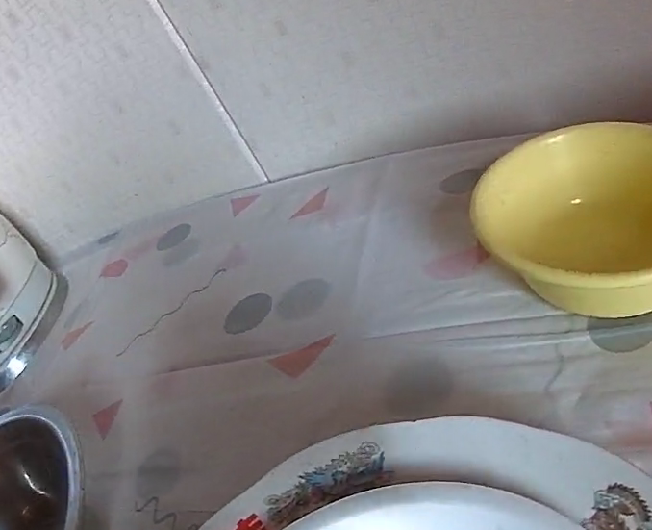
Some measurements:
[INFO] the surface at (268,315) range from camera: 0.326 meters
[INFO] farther one between the surface at (487,212) and the surface at (55,247): the surface at (55,247)
[INFO] lens-to-surface at (2,113) distance: 0.441 meters
[INFO] distance from camera to the surface at (278,245): 0.377 meters
[INFO] 3D distance between the surface at (487,212) and the surface at (278,245): 0.161 meters
